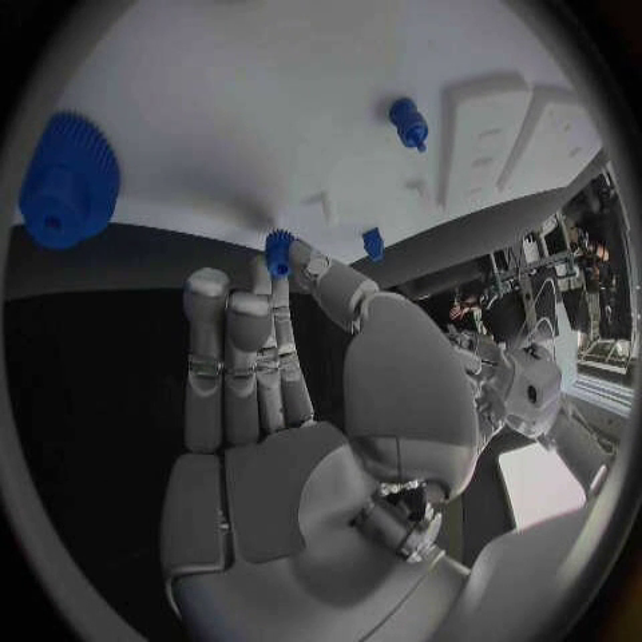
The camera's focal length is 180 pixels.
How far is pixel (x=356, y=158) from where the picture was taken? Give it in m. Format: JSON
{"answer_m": 0.084}

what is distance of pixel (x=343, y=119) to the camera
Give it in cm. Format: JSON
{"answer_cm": 6.1}

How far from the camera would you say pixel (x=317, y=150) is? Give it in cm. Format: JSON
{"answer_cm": 7.6}

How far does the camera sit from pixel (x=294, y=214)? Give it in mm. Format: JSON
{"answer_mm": 123}

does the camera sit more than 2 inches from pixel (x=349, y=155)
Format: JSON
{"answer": true}

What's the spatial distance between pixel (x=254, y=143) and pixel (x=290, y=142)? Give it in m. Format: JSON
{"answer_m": 0.017}

